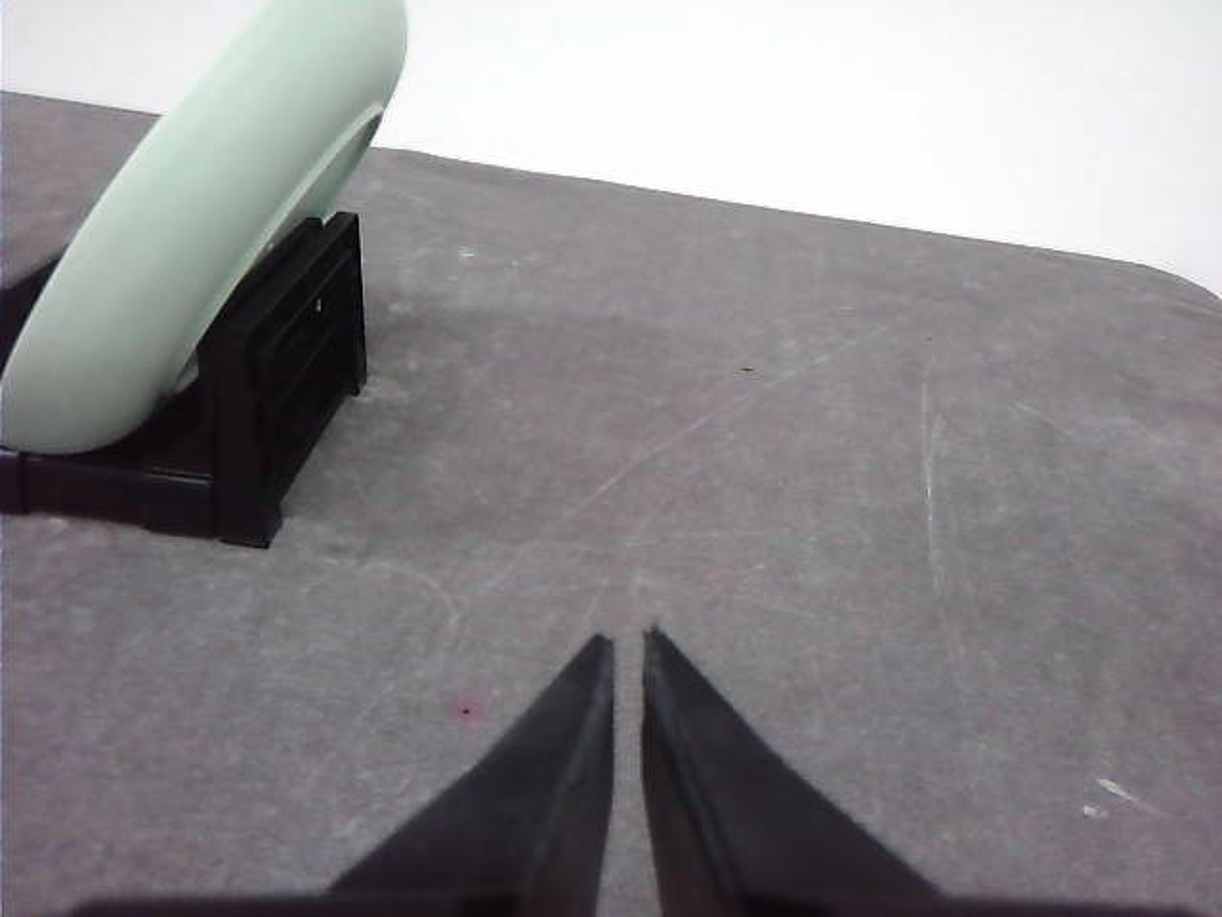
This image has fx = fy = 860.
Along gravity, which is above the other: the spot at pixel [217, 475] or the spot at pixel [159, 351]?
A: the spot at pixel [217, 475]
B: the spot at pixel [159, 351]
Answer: B
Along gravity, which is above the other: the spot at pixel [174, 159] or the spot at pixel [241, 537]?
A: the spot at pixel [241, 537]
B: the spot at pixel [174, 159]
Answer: B
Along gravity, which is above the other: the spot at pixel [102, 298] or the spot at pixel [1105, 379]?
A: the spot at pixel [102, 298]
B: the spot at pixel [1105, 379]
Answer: A
